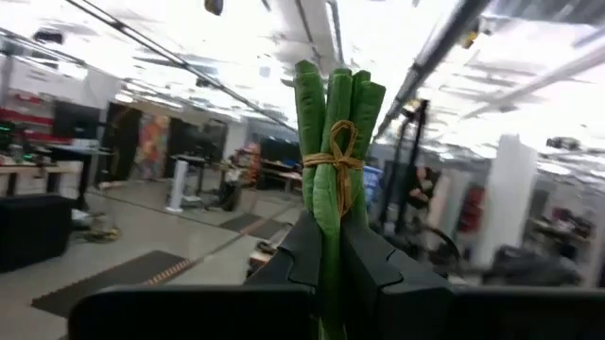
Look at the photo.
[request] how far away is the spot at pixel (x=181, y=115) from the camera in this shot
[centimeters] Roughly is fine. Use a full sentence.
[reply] The spot at pixel (x=181, y=115) lies at roughly 579 cm from the camera.
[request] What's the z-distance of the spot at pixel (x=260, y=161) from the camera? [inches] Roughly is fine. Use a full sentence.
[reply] The range from the camera to the spot at pixel (x=260, y=161) is 241 in.
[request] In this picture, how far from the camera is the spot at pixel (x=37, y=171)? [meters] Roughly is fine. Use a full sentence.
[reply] Relative to the camera, the spot at pixel (x=37, y=171) sits at a depth of 2.93 m.
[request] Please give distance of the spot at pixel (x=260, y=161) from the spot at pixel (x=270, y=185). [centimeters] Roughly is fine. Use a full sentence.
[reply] The Euclidean distance from the spot at pixel (x=260, y=161) to the spot at pixel (x=270, y=185) measures 54 cm.
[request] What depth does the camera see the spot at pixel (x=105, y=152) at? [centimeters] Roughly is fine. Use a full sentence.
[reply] The camera is separated from the spot at pixel (x=105, y=152) by 385 cm.
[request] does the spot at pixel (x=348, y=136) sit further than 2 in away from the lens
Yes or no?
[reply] Yes.
